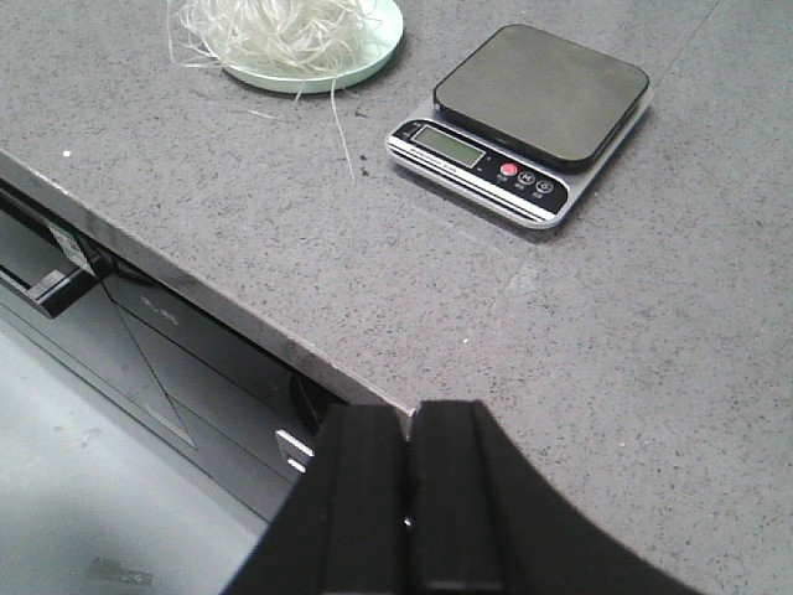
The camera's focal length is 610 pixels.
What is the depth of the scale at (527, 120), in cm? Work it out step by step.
True size ≈ 14.2 cm
Edges: (456, 68), (596, 173)
Size in pixels = √((596 - 456)² + (173 - 68)²) = 175 px
Distance = focal length × true size / size in pixels = 610 × 14.2 / 175 = 49.5 cm
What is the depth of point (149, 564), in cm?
106.9
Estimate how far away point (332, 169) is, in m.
0.474
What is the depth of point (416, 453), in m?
0.096
